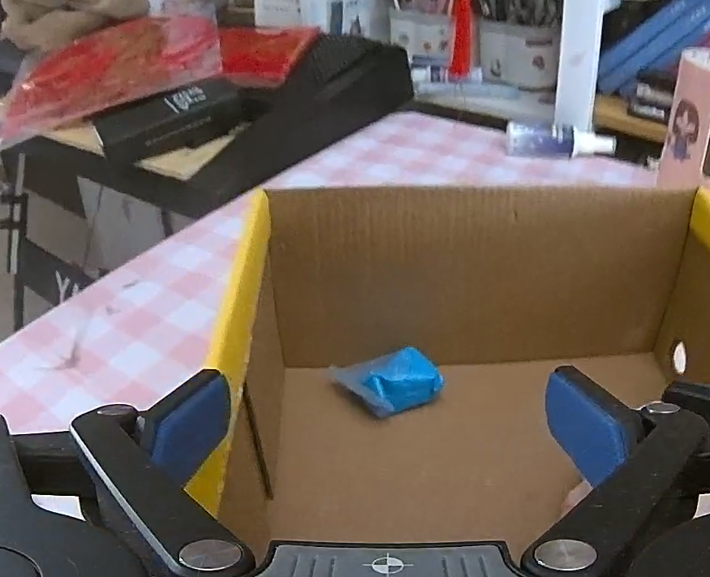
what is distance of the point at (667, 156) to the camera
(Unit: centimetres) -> I'd say 40.8 centimetres.
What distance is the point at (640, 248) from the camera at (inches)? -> Roughly 12.0 inches.
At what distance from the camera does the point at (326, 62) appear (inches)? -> The depth is 27.7 inches.
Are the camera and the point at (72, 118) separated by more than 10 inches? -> Yep
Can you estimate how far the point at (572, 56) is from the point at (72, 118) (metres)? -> Roughly 0.590 metres.
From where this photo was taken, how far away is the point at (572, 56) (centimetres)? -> Its depth is about 57.4 centimetres.
